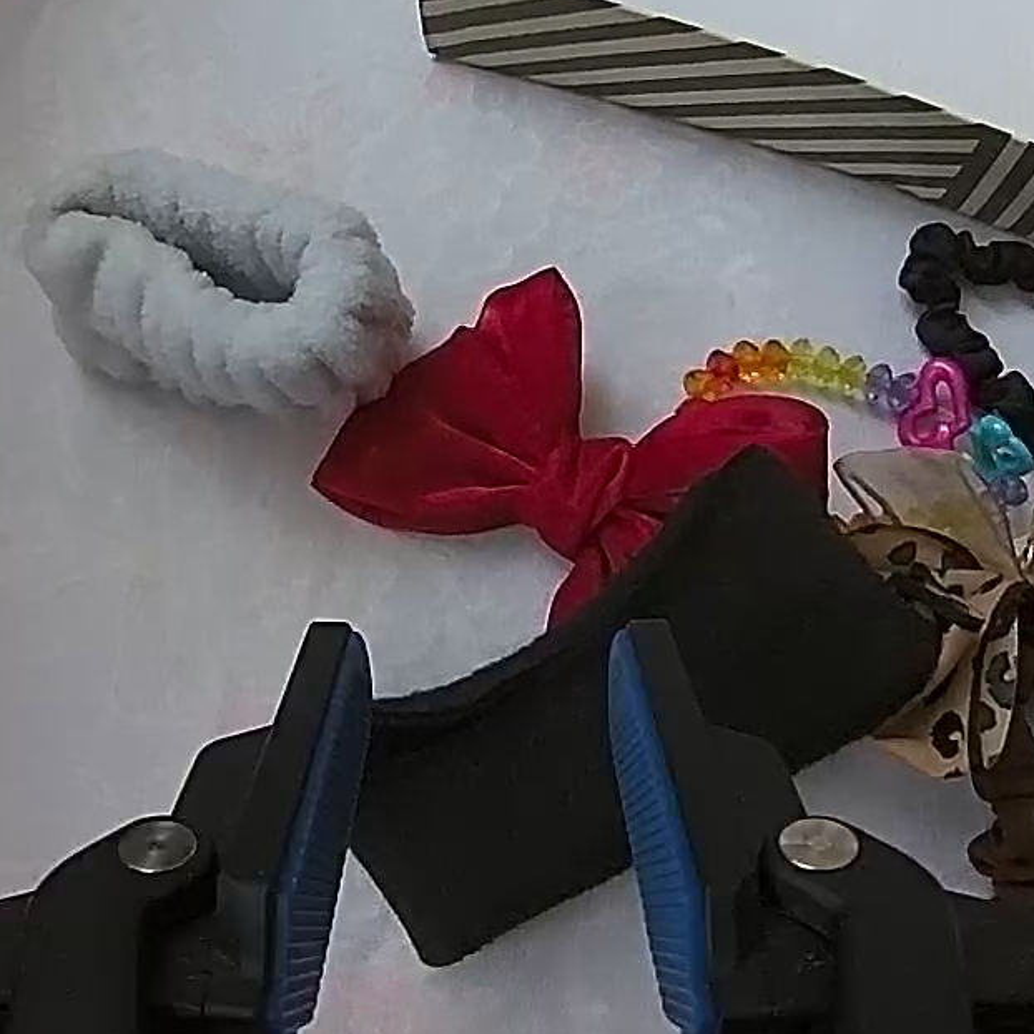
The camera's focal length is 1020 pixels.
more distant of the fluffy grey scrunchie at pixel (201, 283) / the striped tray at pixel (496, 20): The striped tray.
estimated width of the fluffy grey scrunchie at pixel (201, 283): 4.5 cm.
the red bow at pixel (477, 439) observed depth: 20.9 cm.
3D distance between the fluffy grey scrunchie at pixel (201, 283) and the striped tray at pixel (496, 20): 11.0 cm.
